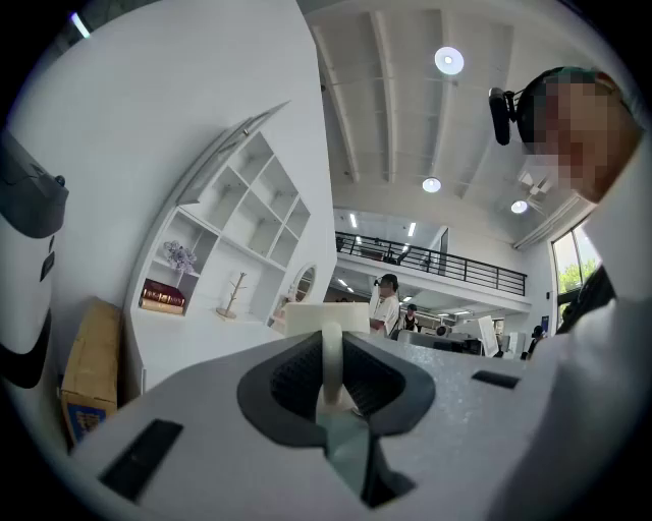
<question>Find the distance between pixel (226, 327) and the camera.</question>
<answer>83.3 cm.</answer>
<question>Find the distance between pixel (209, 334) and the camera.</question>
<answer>64.3 cm.</answer>
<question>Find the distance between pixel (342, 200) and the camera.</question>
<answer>572.4 cm.</answer>
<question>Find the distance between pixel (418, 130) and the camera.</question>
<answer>309.8 cm.</answer>
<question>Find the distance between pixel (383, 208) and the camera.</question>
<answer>526.1 cm.</answer>
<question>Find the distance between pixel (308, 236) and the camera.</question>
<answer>201.5 cm.</answer>
